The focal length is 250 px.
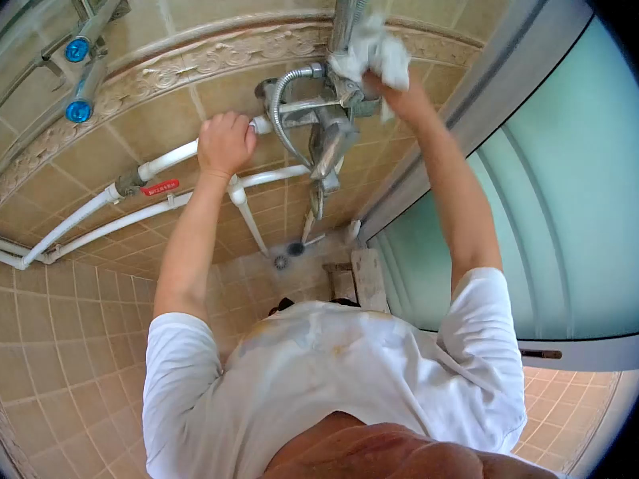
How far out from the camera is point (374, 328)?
11.47 inches

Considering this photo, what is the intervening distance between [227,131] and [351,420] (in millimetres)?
412

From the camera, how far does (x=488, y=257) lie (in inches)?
10.59

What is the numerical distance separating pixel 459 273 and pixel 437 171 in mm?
142

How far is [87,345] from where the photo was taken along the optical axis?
531 millimetres

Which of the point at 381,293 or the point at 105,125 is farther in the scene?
the point at 381,293

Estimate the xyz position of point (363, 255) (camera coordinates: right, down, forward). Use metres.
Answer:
(0.186, 0.069, 1.031)

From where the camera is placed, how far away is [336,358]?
250mm

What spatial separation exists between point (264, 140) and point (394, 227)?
0.719m

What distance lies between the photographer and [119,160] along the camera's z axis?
0.332 meters

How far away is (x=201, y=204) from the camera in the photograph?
1.117 ft

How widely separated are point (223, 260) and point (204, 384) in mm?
1147

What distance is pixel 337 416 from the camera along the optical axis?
0.166 meters

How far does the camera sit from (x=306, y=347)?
27.2 centimetres

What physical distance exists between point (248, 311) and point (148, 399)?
3.851ft

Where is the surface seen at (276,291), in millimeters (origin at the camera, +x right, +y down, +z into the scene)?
(-241, 300, 1360)

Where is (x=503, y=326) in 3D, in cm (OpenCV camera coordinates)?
(20.7, 9.5, 20.2)

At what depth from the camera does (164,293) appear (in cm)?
27.5

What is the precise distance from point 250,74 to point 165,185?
23.1cm
